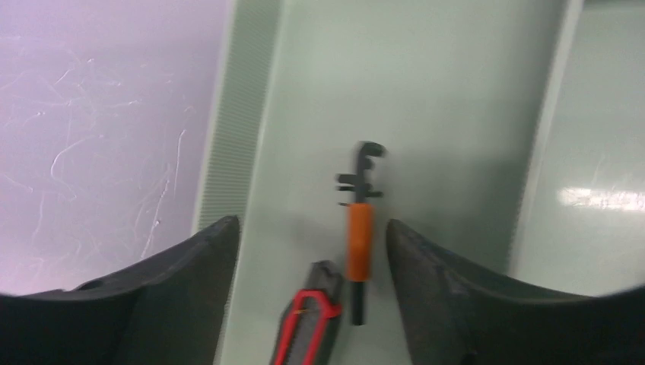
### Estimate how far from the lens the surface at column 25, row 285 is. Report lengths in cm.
29

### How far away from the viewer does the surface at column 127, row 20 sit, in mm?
337

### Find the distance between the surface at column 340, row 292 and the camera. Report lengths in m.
0.18

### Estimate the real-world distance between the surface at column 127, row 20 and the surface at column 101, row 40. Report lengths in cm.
4

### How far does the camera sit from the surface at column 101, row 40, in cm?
32

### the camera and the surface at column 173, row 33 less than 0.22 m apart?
no

